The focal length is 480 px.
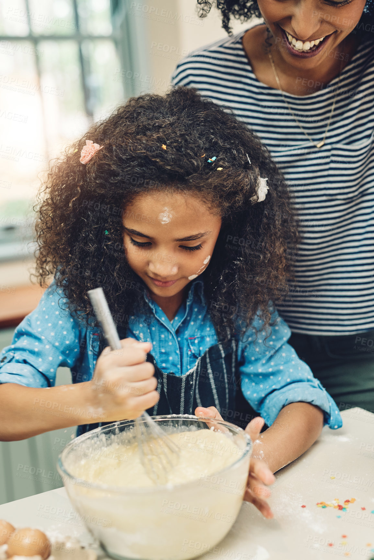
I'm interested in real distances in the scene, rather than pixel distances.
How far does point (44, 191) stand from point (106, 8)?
7.22 feet

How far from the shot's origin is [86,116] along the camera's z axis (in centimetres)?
281

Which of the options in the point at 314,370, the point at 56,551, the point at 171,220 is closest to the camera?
the point at 56,551

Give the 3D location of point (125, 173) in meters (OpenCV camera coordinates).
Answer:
(-0.11, -0.19, 0.87)

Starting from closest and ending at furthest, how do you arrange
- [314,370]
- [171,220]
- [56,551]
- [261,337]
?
[56,551]
[171,220]
[261,337]
[314,370]

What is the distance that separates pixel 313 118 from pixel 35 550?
105 cm

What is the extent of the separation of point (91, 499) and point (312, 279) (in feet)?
2.80

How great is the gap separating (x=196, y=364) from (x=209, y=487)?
1.63 ft

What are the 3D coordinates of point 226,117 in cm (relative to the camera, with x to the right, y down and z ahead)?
(8, -34, 100)

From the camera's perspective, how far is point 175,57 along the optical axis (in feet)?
8.21

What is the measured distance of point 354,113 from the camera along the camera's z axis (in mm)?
1137

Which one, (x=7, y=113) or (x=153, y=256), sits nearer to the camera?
(x=153, y=256)

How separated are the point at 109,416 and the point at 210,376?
383 millimetres

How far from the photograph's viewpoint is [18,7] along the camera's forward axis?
2.59m

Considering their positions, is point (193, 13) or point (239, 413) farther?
point (193, 13)

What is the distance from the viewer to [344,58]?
1.16m

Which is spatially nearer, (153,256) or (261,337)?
(153,256)

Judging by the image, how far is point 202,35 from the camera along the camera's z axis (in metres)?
2.40

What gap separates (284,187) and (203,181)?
0.99 ft

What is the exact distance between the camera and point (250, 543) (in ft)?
2.09

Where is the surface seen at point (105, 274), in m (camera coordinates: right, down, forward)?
(-0.17, -0.01, 0.99)

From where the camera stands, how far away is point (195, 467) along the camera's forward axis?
680mm

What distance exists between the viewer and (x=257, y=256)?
1043 millimetres
